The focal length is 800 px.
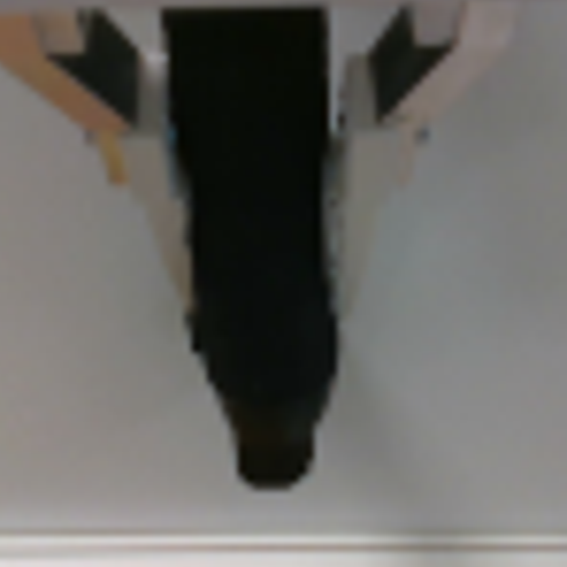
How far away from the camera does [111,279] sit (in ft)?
0.809

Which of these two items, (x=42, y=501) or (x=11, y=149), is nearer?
(x=11, y=149)

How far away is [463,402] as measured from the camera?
0.856 ft

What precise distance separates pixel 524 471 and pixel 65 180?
0.580 ft

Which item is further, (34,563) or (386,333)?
(34,563)

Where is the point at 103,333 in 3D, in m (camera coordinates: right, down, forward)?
(-0.057, 0.016, 0.257)

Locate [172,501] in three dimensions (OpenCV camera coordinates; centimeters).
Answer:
(-4.0, 7.8, 29.1)

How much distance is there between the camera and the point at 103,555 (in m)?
0.297

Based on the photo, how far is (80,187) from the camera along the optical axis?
234 mm

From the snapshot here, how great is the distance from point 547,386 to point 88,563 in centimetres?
17.3

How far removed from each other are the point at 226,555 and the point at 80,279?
0.386ft

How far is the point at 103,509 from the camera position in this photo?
0.295 m

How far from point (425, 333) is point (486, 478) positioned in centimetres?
6.5

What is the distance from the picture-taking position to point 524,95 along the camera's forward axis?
20.7cm

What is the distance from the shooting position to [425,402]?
0.858ft

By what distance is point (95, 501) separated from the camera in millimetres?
293

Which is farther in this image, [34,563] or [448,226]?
[34,563]

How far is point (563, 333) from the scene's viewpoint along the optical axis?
0.803 feet

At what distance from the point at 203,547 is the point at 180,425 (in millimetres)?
54

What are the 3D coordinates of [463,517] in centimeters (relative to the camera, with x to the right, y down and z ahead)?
(6.3, 8.3, 28.7)

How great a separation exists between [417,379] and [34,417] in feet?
0.424
